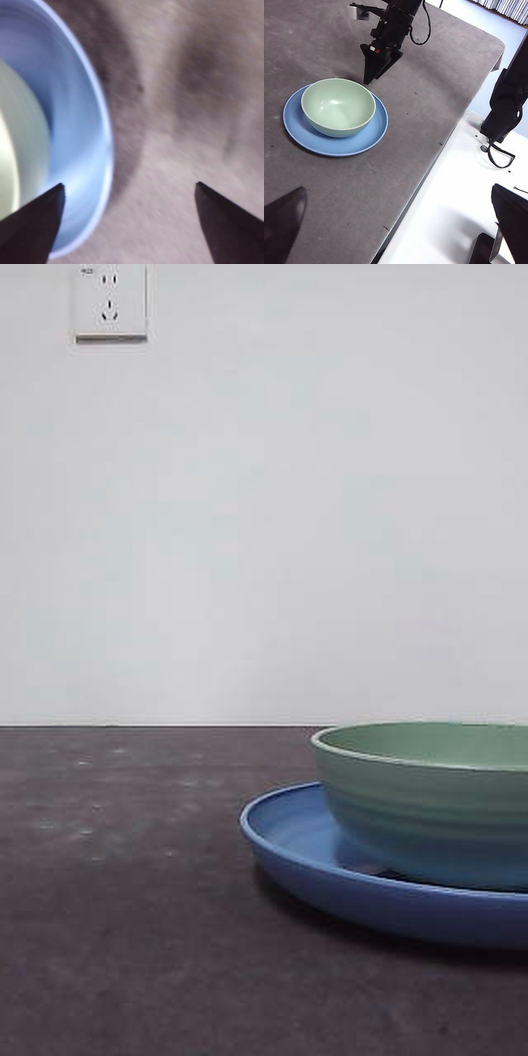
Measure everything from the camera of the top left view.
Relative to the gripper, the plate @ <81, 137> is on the left.
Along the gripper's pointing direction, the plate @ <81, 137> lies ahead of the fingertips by 57 mm.
